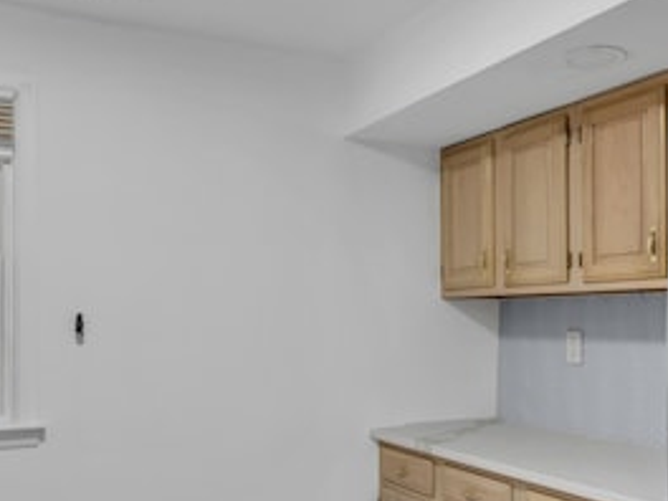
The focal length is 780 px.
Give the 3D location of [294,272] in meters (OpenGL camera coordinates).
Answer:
(-0.15, -0.09, -2.96)

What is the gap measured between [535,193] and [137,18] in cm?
146

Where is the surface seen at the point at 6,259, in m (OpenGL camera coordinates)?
(-1.06, -0.04, -2.56)

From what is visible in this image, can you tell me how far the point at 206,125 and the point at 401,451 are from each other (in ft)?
4.54

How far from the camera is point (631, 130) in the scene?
2.36m

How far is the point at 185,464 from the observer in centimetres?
271

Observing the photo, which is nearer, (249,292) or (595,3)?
(595,3)

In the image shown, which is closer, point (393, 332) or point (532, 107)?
point (532, 107)

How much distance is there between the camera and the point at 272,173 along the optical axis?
116 inches

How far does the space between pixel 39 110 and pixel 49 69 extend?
138mm

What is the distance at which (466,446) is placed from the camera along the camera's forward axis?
2616mm

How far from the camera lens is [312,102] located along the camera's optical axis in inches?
120

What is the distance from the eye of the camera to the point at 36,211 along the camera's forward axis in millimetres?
2555

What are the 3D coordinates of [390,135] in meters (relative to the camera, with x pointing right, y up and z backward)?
(0.22, 0.43, -3.05)

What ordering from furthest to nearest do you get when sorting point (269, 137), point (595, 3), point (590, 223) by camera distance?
point (269, 137), point (590, 223), point (595, 3)

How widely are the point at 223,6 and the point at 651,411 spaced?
192 cm

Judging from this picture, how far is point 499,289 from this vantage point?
2.85 metres

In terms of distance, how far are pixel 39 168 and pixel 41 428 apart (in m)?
0.84

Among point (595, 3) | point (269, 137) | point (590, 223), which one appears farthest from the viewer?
point (269, 137)

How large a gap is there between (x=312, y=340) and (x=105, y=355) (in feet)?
2.52

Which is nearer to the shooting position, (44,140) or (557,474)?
(557,474)

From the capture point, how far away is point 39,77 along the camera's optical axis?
8.54 feet

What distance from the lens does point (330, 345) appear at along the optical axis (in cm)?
300
